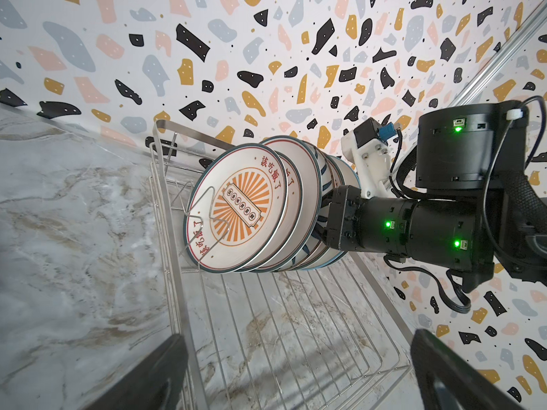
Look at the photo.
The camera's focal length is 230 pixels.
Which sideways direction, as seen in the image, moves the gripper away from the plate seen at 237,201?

Right.

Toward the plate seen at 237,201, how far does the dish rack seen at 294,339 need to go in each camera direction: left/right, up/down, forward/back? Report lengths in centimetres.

Left: 8.2 centimeters / up: 19.6 centimeters / back: 1.9 centimeters.

